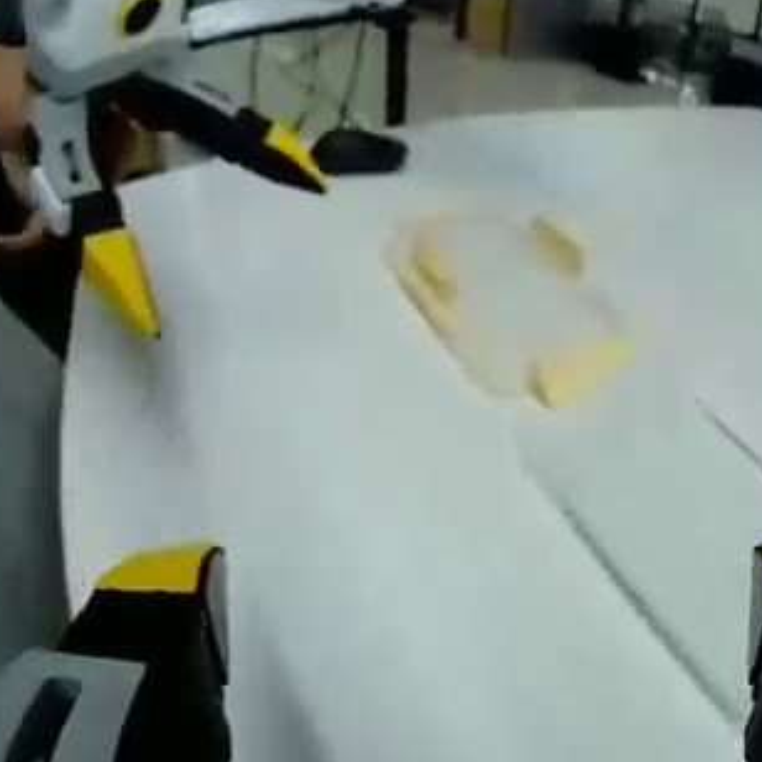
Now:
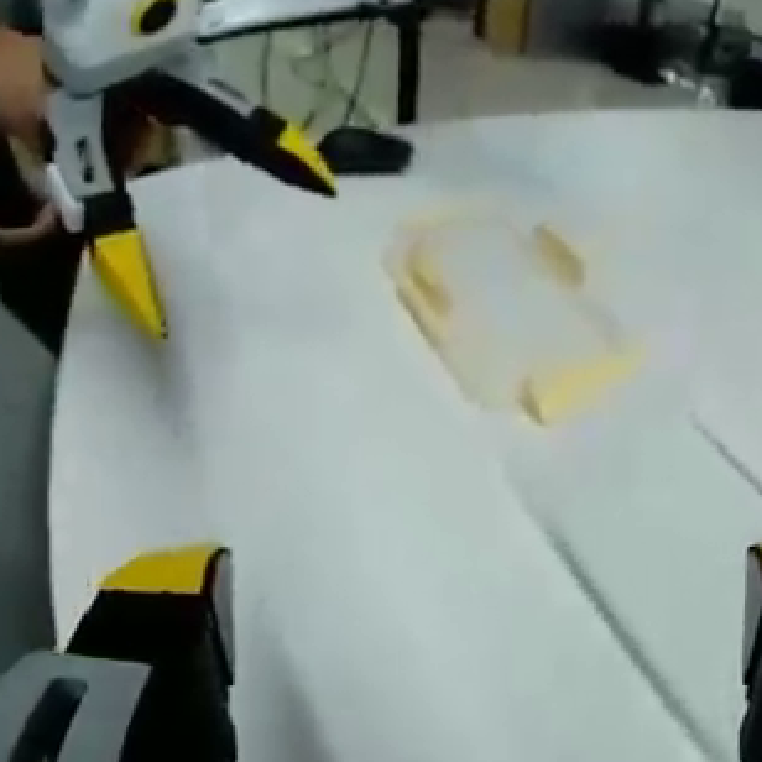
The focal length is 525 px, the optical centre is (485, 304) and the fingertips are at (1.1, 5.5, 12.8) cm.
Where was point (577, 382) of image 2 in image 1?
[582, 368]
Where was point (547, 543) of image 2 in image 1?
[563, 519]
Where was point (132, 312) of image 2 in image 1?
[122, 311]
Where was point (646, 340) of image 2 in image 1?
[644, 328]
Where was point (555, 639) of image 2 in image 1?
[563, 625]
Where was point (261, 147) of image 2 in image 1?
[248, 147]
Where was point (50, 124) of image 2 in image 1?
[35, 128]
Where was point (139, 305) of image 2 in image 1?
[131, 304]
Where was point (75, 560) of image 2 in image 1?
[79, 563]
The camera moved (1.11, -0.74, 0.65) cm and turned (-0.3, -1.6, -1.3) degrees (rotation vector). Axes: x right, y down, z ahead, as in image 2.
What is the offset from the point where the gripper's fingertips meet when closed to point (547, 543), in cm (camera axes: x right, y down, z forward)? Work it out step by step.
Match in image 1: (563, 519)
Lens distortion: large, but it mostly cancels out here
Corrected for the turn = (563, 519) rotated by (0.3, 1.6, 1.3) degrees = (573, 519)
Parallax in x = 573 - 547 = 26 px
Pixels from centre = 573 - 485 = 88 px
Depth = (focal length * move right - pixels from centre * move ahead) / parallax = (525 * 1.11 - 88 * 0.65) / 26 = (582.75 - 57.2) / 26 = 525.55 / 26 = 20.2 cm
Right of the camera: about 2.6 cm
Down from the camera: about 10.0 cm
From the fingertips = (right, down, depth) - fingertips = (2.6, 10.0, 20.2) - (1.1, 5.5, 12.8) = (1.5, 4.5, 7.4) cm
Between the fingers? no
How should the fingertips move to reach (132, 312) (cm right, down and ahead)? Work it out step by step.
Match in image 1: (122, 311)
Lens distortion: too large to triangulate
Estimated depth: about 18.7 cm
Right of the camera: about -15.1 cm
Down from the camera: about 0.4 cm
From the fingertips = (right, down, depth) - fingertips = (-15.1, 0.4, 18.7) - (1.1, 5.5, 12.8) = (-16.2, -5.1, 5.9) cm
Between the fingers? no
